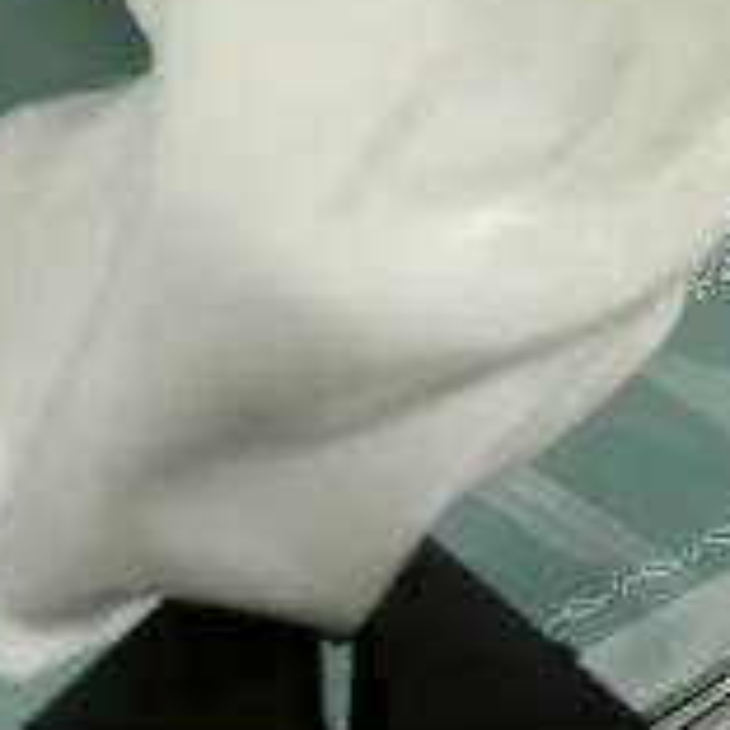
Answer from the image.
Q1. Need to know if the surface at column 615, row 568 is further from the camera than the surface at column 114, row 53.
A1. Yes.

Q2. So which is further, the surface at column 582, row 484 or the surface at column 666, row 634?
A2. The more distant is the surface at column 666, row 634.

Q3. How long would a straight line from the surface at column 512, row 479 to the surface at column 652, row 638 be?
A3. Roughly 11.8 cm.

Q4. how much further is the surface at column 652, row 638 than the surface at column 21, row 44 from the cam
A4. Around 20.6 cm, I think.

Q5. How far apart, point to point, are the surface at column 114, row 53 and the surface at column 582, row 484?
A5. Around 18.7 cm, point to point.

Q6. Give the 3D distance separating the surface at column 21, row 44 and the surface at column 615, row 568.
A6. Looks like 24.2 cm.

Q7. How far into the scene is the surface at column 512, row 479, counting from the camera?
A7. It's about 29.5 cm away.

